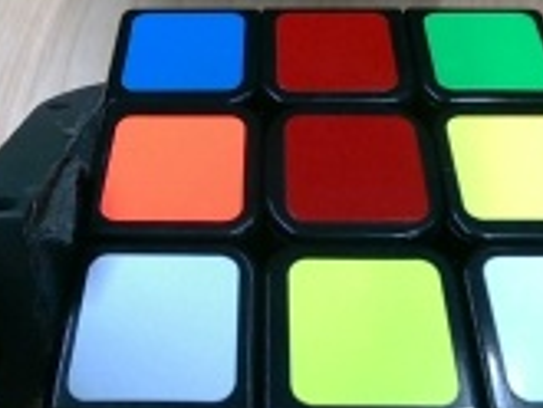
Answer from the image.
depth of the point at (x=110, y=93)
(in cm) No need to be exact.
9 cm
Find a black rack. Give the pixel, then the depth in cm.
There isn't a black rack in this view.
